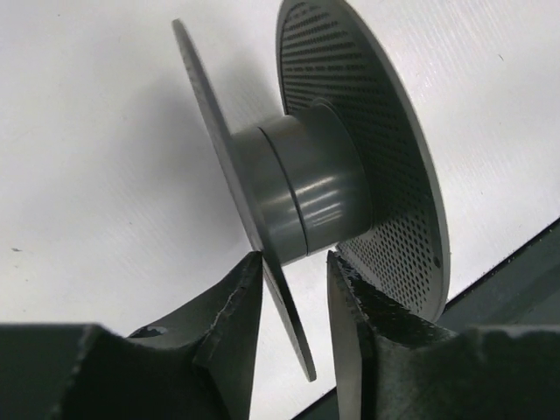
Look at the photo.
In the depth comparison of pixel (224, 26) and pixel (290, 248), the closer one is pixel (290, 248).
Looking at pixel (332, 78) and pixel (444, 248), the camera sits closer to pixel (444, 248).
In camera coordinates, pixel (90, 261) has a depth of 0.327 m.
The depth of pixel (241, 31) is 0.310 m.
